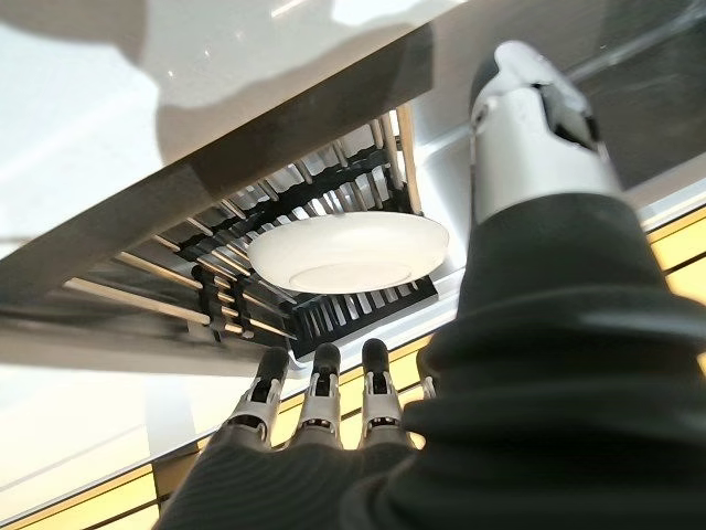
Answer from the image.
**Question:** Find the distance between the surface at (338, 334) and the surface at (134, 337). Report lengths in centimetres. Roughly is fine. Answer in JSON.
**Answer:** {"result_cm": 24}

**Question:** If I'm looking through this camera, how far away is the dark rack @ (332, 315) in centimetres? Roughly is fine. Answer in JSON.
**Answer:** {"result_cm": 44}

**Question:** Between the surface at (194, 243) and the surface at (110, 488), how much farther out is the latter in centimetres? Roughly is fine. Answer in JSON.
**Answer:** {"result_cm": 31}

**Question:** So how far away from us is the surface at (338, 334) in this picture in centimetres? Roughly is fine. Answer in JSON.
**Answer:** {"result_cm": 44}

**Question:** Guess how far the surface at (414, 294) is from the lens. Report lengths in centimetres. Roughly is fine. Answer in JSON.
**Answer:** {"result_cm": 42}

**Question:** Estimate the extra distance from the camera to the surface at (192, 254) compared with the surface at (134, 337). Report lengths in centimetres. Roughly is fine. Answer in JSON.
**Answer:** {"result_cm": 6}

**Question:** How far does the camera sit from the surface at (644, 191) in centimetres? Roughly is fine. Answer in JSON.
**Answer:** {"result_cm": 41}

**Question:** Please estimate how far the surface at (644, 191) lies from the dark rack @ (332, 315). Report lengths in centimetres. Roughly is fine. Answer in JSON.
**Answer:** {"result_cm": 41}

